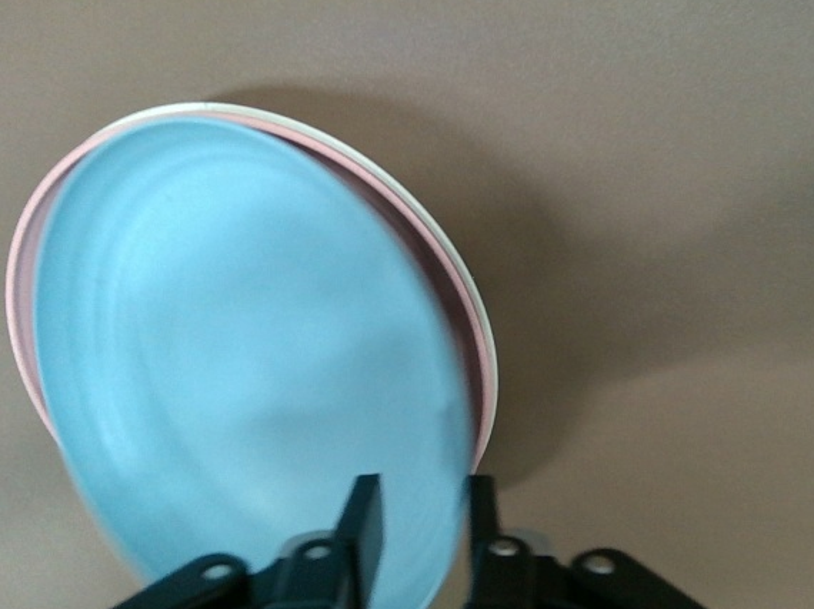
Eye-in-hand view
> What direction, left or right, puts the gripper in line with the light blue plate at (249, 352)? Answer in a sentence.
To line up with the light blue plate at (249, 352), the gripper must shift left.
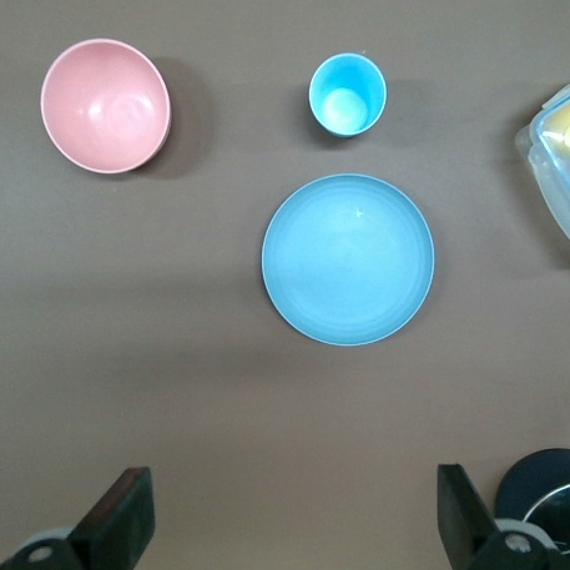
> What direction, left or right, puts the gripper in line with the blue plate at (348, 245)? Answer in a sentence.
To line up with the blue plate at (348, 245), the gripper must shift right.
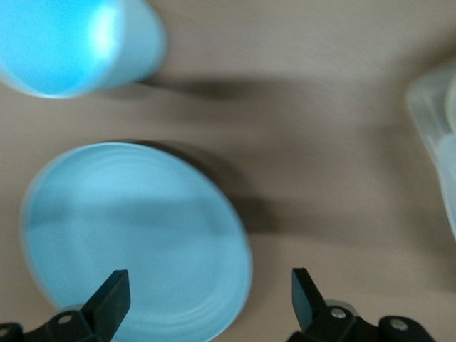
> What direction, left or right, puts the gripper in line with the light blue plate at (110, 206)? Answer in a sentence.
To line up with the light blue plate at (110, 206), the gripper must shift left.
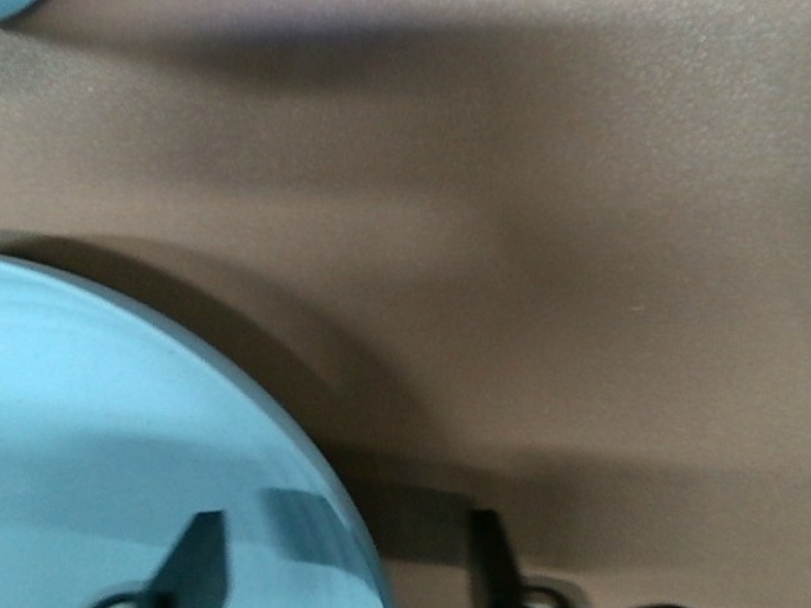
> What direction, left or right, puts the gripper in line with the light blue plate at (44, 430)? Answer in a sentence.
To line up with the light blue plate at (44, 430), the gripper must shift left.
